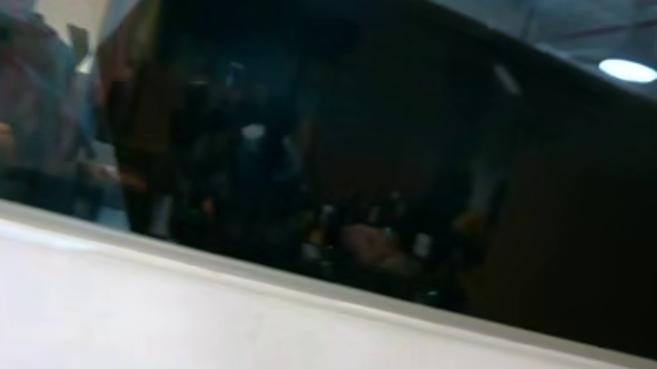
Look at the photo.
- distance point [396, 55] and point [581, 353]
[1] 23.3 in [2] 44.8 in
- 1
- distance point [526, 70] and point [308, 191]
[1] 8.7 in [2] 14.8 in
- 2
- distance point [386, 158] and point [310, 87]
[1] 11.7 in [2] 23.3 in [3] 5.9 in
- 3
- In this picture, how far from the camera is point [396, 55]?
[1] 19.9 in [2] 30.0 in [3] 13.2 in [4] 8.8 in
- 2
